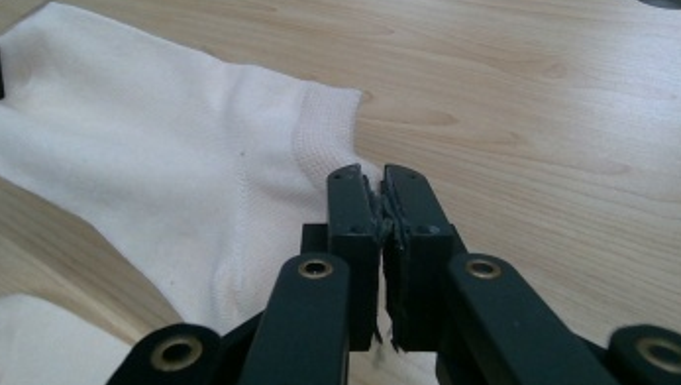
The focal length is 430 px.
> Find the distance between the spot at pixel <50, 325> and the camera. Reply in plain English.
From where the picture was taken, the spot at pixel <50, 325> is about 0.191 m away.
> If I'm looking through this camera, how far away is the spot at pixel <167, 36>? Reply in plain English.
The spot at pixel <167, 36> appears at a camera distance of 0.323 m.
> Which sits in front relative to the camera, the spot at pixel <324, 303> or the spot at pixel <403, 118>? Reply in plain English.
From the camera's viewpoint, the closer of the spot at pixel <324, 303> and the spot at pixel <403, 118> is the spot at pixel <324, 303>.
